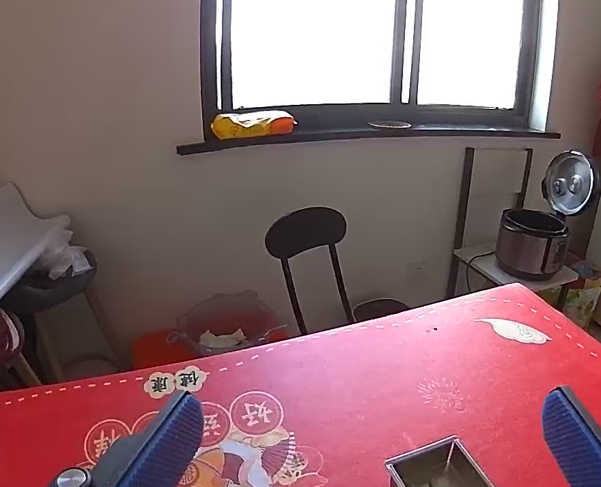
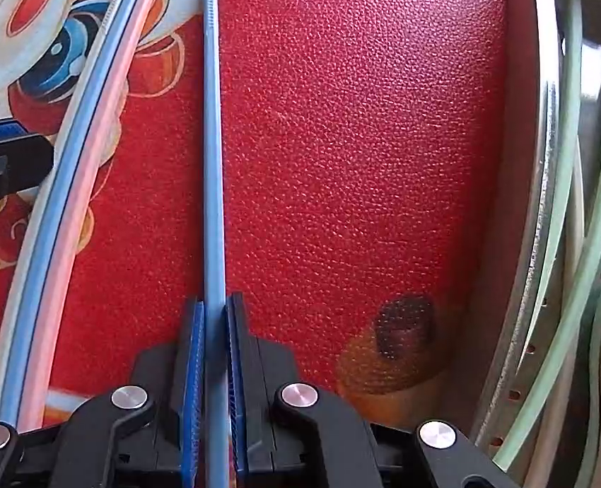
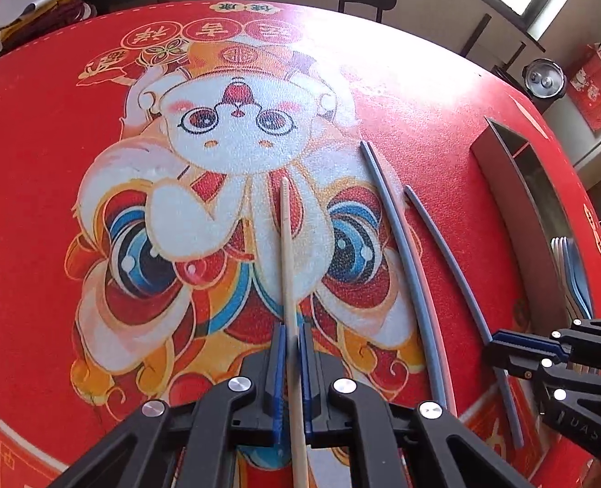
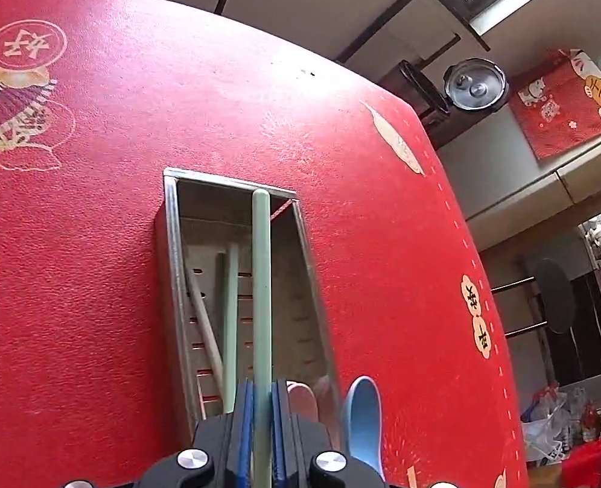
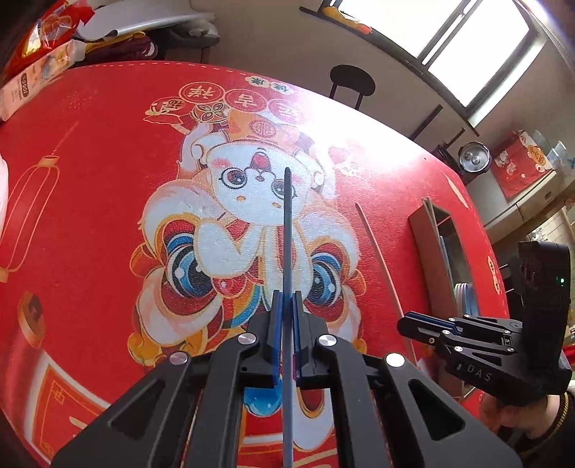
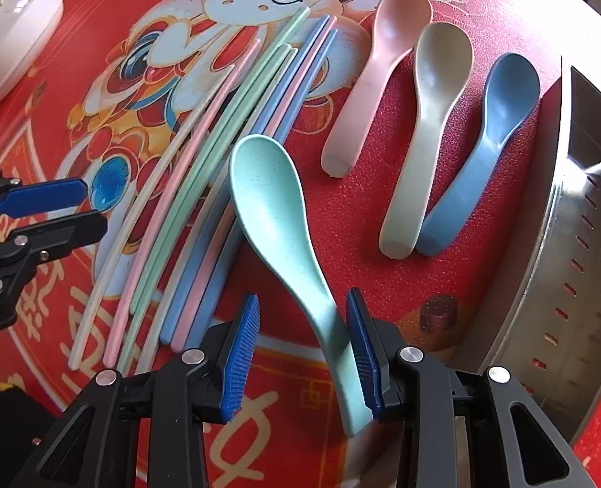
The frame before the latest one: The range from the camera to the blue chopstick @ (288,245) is fourteen centimetres.
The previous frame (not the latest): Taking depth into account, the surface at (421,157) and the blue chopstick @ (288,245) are fifty-four centimetres apart.
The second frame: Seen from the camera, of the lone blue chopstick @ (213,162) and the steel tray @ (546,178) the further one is the lone blue chopstick.
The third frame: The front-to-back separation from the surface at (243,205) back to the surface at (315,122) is four centimetres.
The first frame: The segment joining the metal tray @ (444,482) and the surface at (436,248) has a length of one hundred thirty-two centimetres.
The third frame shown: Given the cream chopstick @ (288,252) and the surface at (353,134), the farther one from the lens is the surface at (353,134).
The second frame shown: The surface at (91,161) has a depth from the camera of thirteen centimetres.
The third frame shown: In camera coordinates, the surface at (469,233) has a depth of nineteen centimetres.
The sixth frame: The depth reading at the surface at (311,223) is fourteen centimetres.
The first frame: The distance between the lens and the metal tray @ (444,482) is forty-one centimetres.
